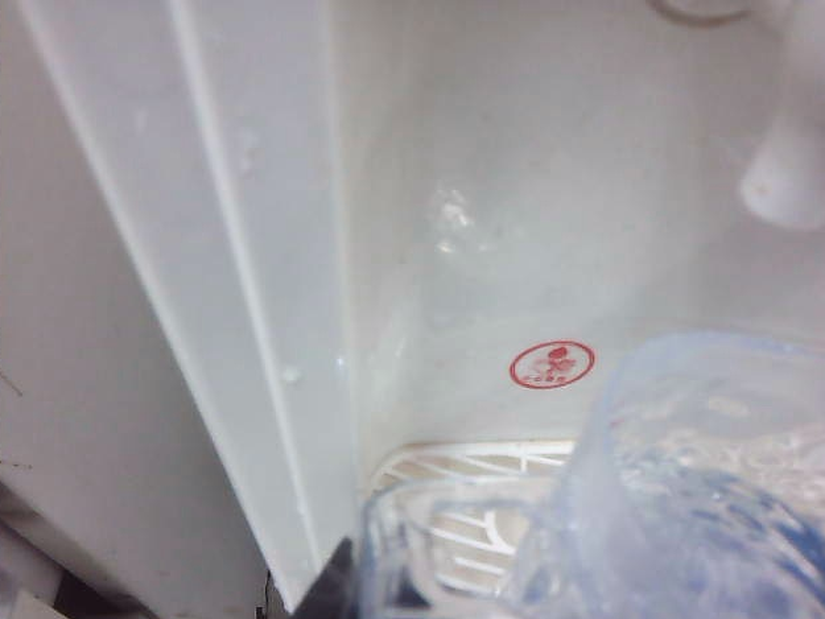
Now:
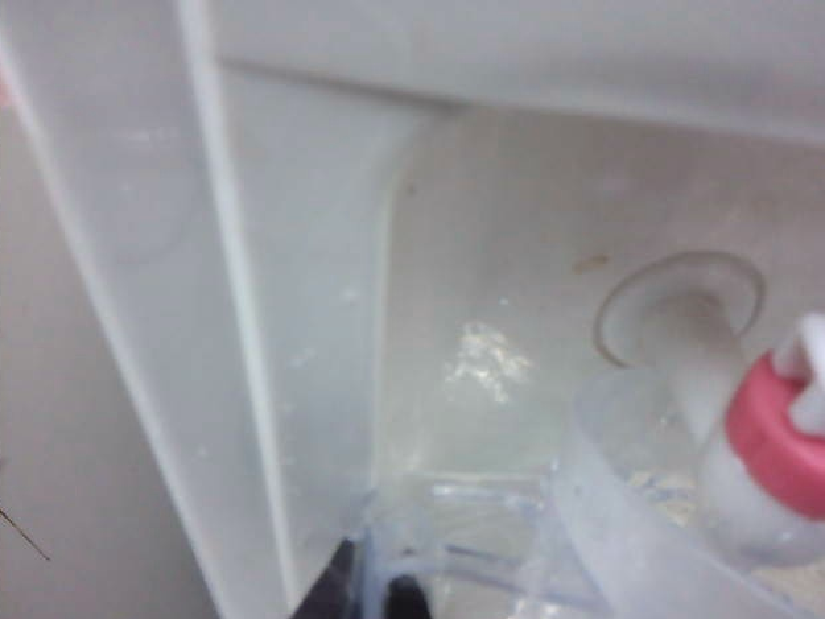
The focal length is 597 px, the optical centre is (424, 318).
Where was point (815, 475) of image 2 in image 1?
out of view
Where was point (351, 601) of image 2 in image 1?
on the gripper
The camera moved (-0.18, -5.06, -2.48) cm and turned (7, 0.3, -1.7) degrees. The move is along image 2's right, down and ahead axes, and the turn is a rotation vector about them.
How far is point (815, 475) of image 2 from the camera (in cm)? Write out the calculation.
Match in image 1: out of view, so can't triangulate
Depth ≈ 7.4 cm
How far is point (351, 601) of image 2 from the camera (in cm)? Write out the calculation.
Match in image 1: it moves with the camera, so can't triangulate
Depth ≈ 8.0 cm
